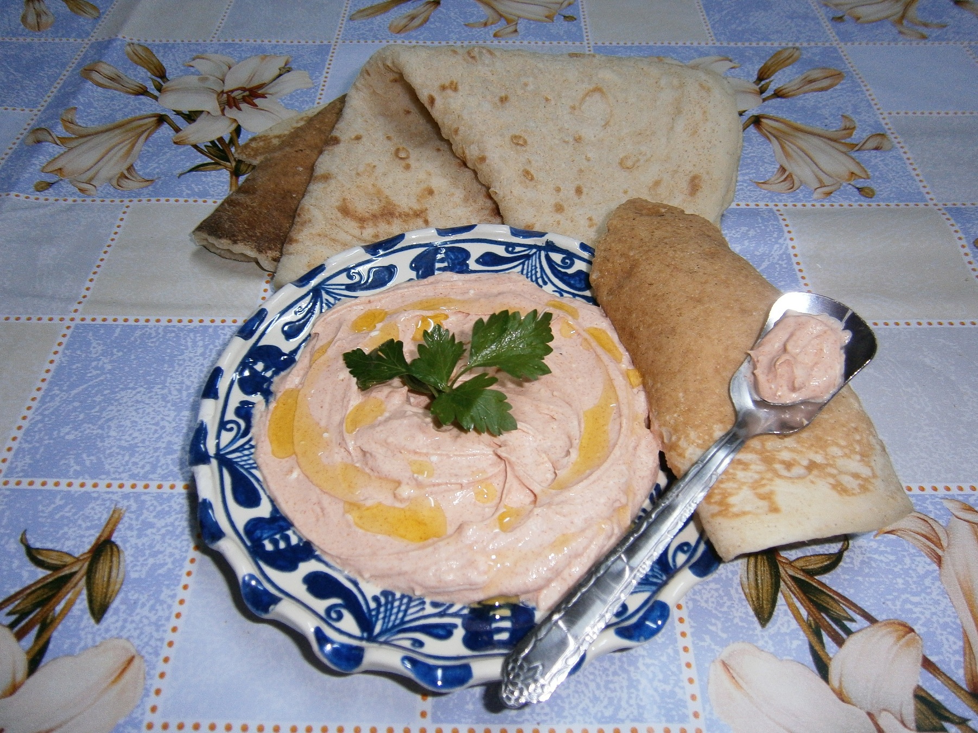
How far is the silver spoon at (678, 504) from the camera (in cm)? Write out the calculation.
Edge pixels: (851, 308), (503, 675)
True size across the line of sight ~ 17.8 cm
Apparent size = sqrt((851 - 503)**2 + (675 - 308)**2) = 506 px
Focal length ~ 730 px
Depth = focal length * true size / apparent size = 730 * 17.8 / 506 = 25.7 cm
